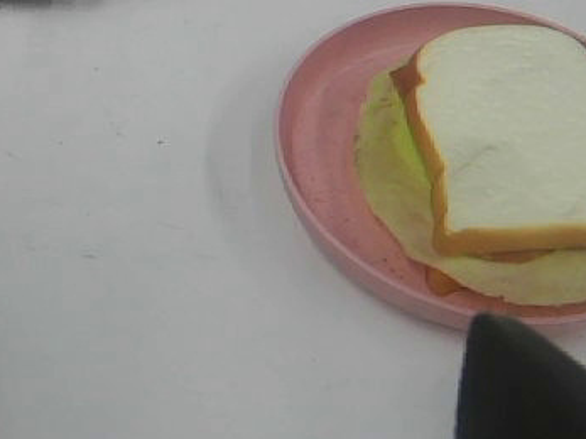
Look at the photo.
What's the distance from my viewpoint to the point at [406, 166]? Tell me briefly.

The point at [406, 166] is at a depth of 16.7in.

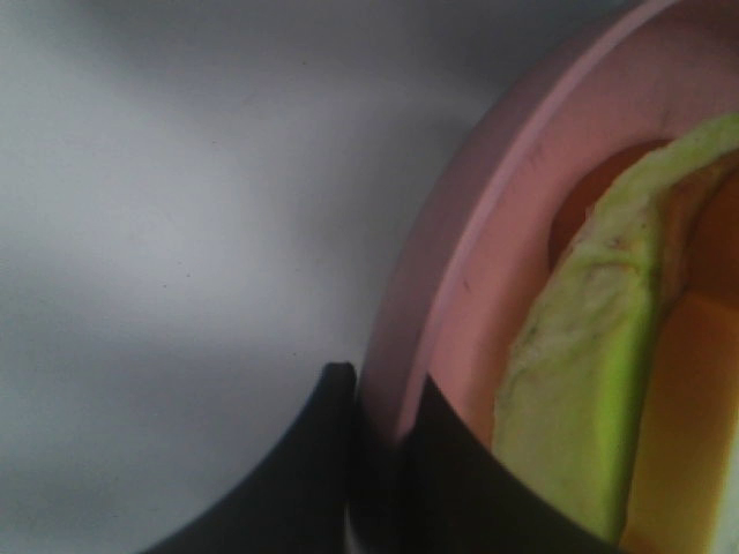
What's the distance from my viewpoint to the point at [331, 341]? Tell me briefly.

The point at [331, 341] is at a depth of 10.1in.

